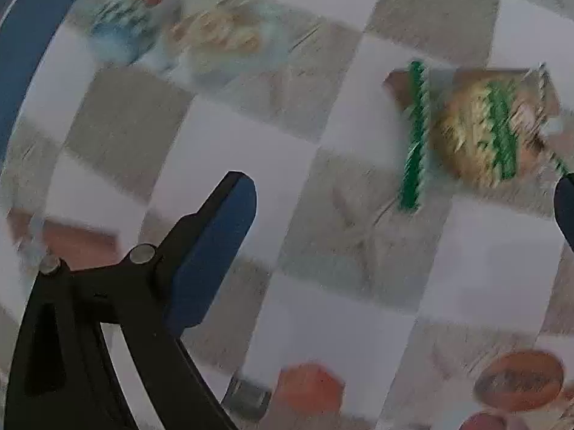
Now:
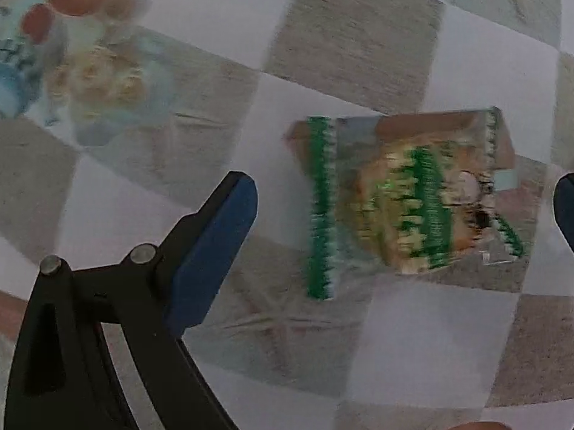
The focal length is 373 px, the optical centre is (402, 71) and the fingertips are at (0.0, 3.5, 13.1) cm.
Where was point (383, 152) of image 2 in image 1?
[465, 87]
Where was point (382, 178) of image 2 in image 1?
[465, 106]
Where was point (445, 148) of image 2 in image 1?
[511, 84]
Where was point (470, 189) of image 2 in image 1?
[528, 119]
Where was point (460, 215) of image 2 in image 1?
[523, 137]
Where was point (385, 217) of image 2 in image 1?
[467, 136]
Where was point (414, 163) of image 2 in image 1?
[489, 93]
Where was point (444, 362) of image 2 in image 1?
[507, 282]
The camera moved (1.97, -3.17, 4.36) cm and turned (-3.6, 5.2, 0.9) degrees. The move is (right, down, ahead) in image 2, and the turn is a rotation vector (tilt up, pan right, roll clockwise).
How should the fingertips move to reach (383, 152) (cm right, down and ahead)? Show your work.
In image 1: (465, 87)
Lens distortion: small
Corrected for the turn = (465, 87) rotated by (3.6, -5.2, -0.9) degrees = (431, 63)
Parallax in y = 63 - 152 = -89 px
Pixels from centre = 63 - 71 = -8 px
Depth = (focal length · move down - pixels from centre · move ahead) / parallax = (373 · (-3.17) - (-8) · 4.36) / (-89) = (-1182.41 - (-34.88)) / (-89) = -1147.53 / (-89) = 12.9 cm
Right of the camera = (x - centre x) · depth / focal length = (383 - 402) · 12.9 / 373 = -0.7 cm
Down from the camera = (y - centre y) · depth / focal length = (152 - 71) · 12.9 / 373 = 2.8 cm
Offset = (right, down, depth) - fingertips = (-0.7, 2.8, 12.9) - (0.0, 3.5, 13.1) = (-0.7, -0.7, -0.2) cm
Is that point where the fingertips would close? yes
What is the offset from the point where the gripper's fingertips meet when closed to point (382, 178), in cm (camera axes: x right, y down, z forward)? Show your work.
In image 1: (465, 106)
Lens distortion: small
Corrected for the turn = (465, 106) rotated by (3.6, -5.2, -0.9) degrees = (431, 81)
Parallax in y = 81 - 178 = -97 px
Pixels from centre = 81 - 71 = 10 px
Depth = (focal length · move down - pixels from centre · move ahead) / parallax = (373 · (-3.17) - 10 · 4.36) / (-97) = (-1182.41 - 43.6) / (-97) = -1226.01 / (-97) = 12.6 cm
Right of the camera = (x - centre x) · depth / focal length = (382 - 402) · 12.6 / 373 = -0.7 cm
Down from the camera = (y - centre y) · depth / focal length = (178 - 71) · 12.6 / 373 = 3.6 cm
Offset = (right, down, depth) - fingertips = (-0.7, 3.6, 12.6) - (0.0, 3.5, 13.1) = (-0.7, 0.1, -0.5) cm
Is that point where the fingertips would close? yes
